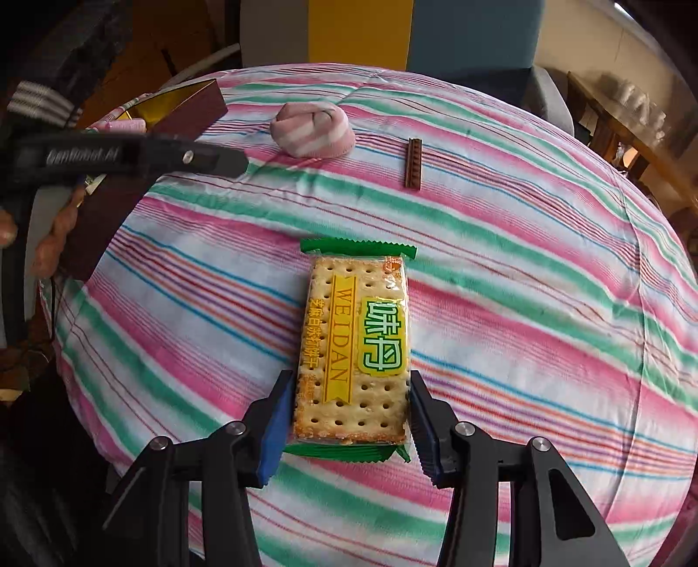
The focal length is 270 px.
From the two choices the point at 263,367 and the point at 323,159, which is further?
the point at 323,159

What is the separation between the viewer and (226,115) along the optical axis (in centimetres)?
25.1

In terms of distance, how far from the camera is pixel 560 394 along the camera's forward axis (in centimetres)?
11.3

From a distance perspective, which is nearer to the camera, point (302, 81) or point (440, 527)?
point (440, 527)

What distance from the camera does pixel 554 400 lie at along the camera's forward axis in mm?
112

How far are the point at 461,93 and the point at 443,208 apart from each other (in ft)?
0.755

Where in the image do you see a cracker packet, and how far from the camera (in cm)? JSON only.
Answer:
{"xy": [354, 345], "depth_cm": 11.3}

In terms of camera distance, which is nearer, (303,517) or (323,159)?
(303,517)

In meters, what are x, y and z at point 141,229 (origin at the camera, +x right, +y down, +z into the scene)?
(-0.186, -0.070, 0.182)

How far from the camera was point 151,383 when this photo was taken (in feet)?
0.419

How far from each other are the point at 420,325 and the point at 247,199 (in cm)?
15.3

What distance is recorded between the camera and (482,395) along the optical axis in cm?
11.9

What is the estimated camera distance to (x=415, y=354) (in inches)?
5.12

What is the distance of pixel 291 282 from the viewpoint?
5.90 inches

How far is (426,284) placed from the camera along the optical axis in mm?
145

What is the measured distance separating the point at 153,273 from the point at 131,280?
1.02 inches

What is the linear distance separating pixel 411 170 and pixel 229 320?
0.163 metres

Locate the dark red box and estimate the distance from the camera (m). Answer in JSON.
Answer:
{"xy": [192, 111], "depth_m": 0.205}

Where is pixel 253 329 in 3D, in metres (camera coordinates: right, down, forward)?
(-0.051, 0.013, 0.139)
